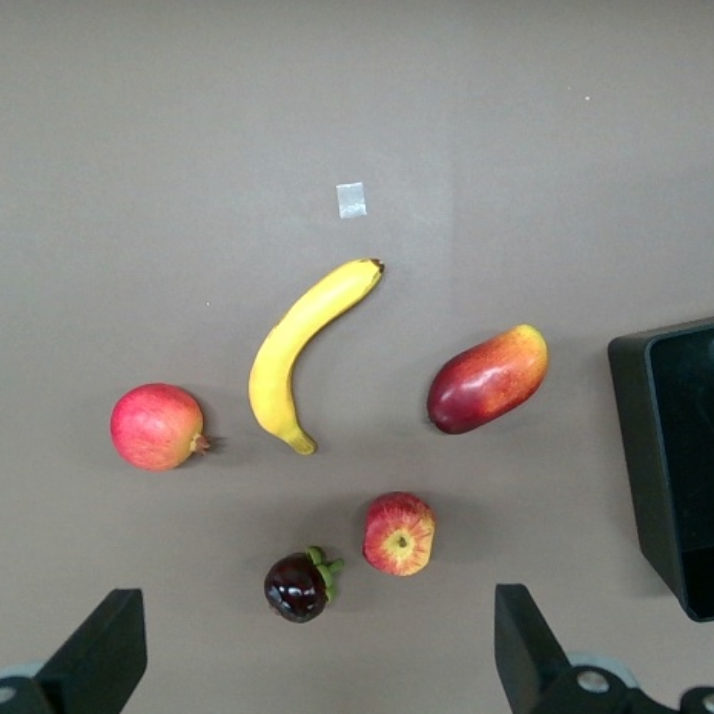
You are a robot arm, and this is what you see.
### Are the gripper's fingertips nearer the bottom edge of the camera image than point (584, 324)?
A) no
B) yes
B)

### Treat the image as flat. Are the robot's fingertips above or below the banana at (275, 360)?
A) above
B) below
B)

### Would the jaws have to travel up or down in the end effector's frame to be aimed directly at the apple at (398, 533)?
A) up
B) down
B)

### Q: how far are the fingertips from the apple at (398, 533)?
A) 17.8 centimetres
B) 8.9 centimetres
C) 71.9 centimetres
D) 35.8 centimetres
D)

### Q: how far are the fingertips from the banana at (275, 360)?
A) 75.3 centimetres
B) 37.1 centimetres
B)

